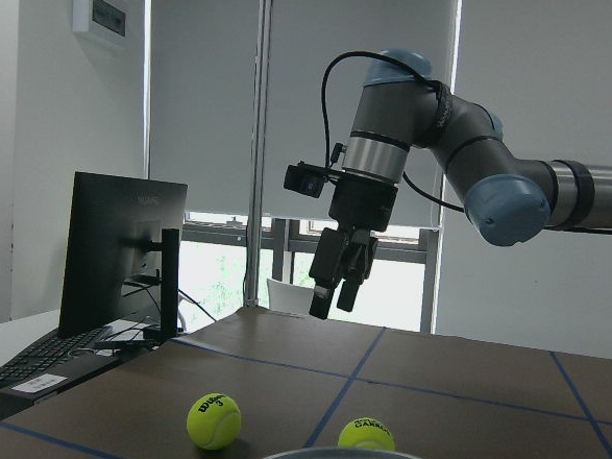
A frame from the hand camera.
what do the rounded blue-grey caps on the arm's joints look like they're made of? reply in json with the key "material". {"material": "plastic"}
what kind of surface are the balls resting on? they're on a flat brown surface with blue lines across it.
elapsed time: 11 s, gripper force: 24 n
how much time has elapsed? 11 seconds have elapsed.
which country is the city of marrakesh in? morocco
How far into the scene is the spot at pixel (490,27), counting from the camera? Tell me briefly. Estimated at 91 inches.
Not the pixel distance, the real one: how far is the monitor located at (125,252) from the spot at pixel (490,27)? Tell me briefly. roughly 81 inches
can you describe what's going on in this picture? a robot arm with a black gripper reaches in from the right over a brown surface marked with blue lines. two yellow-green balls sit near the front, and there's a black monitor and keyboard off to the left. behind it all are tall windows with grey blinds pulled most of the way down.
